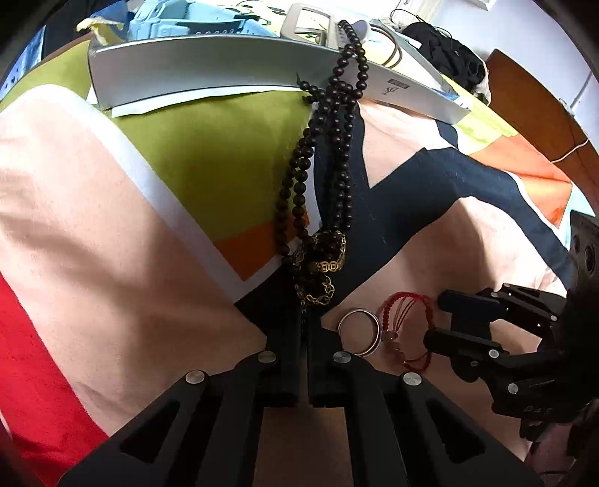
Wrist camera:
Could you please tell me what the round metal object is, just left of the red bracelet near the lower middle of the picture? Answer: A silver-coloured ring
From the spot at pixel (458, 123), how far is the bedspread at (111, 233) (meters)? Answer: The distance is about 0.364 meters.
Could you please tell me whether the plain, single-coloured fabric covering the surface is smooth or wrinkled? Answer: The fabric is actually multicoloured with a bold geometric pattern, and it looks slightly wrinkled.
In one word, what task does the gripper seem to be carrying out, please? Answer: Tidying
